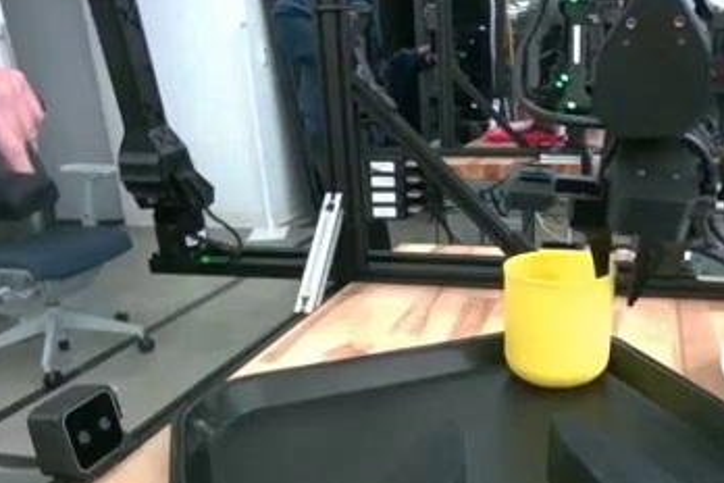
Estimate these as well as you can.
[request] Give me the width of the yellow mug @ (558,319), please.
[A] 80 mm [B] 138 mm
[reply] A
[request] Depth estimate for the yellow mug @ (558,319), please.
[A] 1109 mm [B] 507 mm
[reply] B
